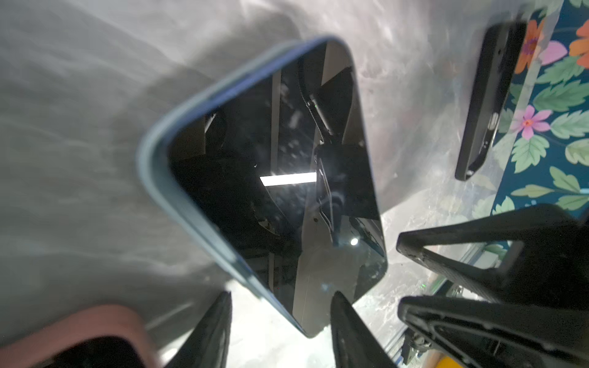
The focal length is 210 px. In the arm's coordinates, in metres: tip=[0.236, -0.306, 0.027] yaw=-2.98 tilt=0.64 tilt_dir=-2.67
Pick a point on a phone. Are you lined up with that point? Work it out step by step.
Phone: pixel (270, 175)
Going straight down, the gripper lands at: (270, 292)
Gap right in the picture ~ 0.002 m
Gap up in the picture ~ 0.054 m
Picture right, in the arm's axes = (cos(yaw), sin(yaw)) = (cos(-2.98), sin(-2.98)) = (-0.987, -0.161)
Picture up, in the arm's axes = (-sin(yaw), cos(yaw)) = (0.161, -0.987)
Move = gap right * picture right + gap up * picture up = 0.002 * (-0.987, -0.161) + 0.054 * (0.161, -0.987) = (0.007, -0.054) m
Target = tip + move = (0.236, -0.306) + (0.007, -0.054) = (0.243, -0.360) m
Distance to move = sqrt(0.007**2 + (-0.054)**2) = 0.054 m
Lined up (within 0.02 m)? 0.054 >= 0.02, so no
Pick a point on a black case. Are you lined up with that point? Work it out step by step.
Black case: pixel (487, 95)
Going straight down, the gripper lands at: (270, 292)
Gap right in the picture ~ 0.268 m
Gap up in the picture ~ 0.102 m
Picture right, in the arm's axes = (cos(yaw), sin(yaw)) = (cos(-2.98), sin(-2.98)) = (-0.987, -0.161)
Picture up, in the arm's axes = (-sin(yaw), cos(yaw)) = (0.161, -0.987)
Move = gap right * picture right + gap up * picture up = 0.268 * (-0.987, -0.161) + 0.102 * (0.161, -0.987) = (-0.248, -0.144) m
Target = tip + move = (0.236, -0.306) + (-0.248, -0.144) = (-0.012, -0.450) m
Distance to move = sqrt((-0.248)**2 + (-0.144)**2) = 0.287 m
Lined up (within 0.02 m)? 0.287 >= 0.02, so no
